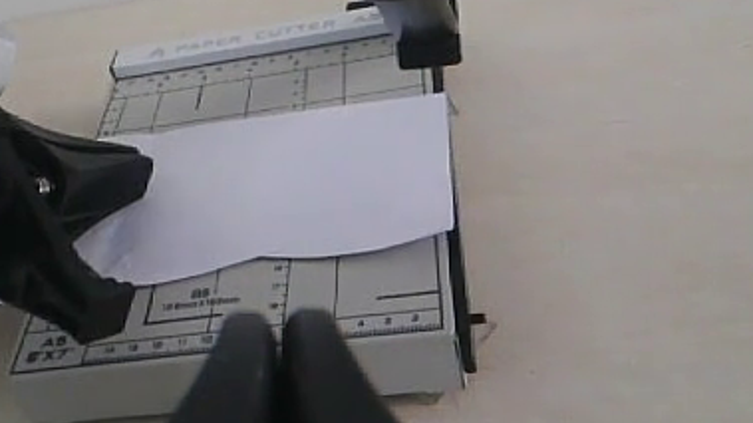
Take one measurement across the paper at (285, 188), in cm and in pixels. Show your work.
Real size ~ 15.2 cm
Edges: (117, 212), (450, 165)
Size in pixels = sqrt((450 - 117)**2 + (212 - 165)**2) = 336 px
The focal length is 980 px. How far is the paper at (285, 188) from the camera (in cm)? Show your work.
Depth = focal length * real size / size in pixels = 980 * 15.2 / 336 = 44.3 cm
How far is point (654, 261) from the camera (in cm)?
40.4
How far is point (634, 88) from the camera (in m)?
0.49
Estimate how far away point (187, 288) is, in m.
0.40
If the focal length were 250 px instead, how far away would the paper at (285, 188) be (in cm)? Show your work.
Depth = focal length * real size / size in pixels = 250 * 15.2 / 336 = 11.3 cm
